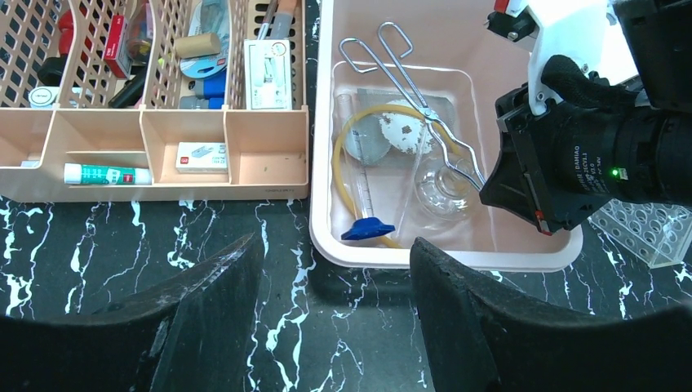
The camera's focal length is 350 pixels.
(1) If the camera were rotated 180 degrees about its viewing axis, would the metal tweezers at (428, 113) appear to the right of the gripper?
Solution: no
(2) Suppose the yellow tube at (378, 109) was the goal and the gripper had been traveling to the left as the camera sees it. Has it stopped short or overshot?
Solution: overshot
